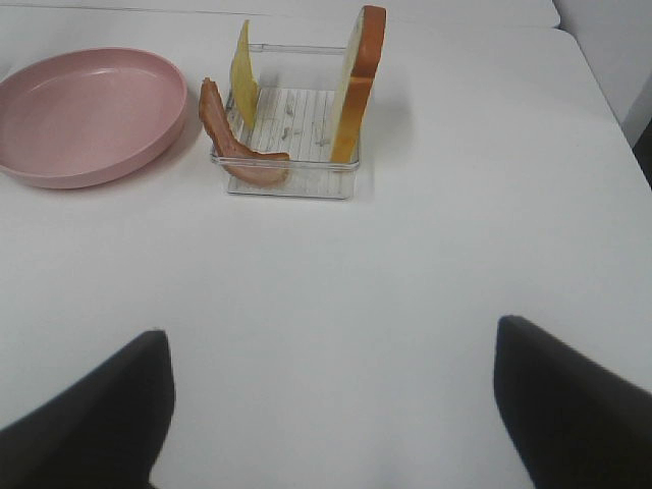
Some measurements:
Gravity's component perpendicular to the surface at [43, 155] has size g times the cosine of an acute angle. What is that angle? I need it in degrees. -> 1°
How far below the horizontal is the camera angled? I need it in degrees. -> 52°
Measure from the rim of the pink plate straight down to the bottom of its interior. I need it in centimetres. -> 2.4 centimetres
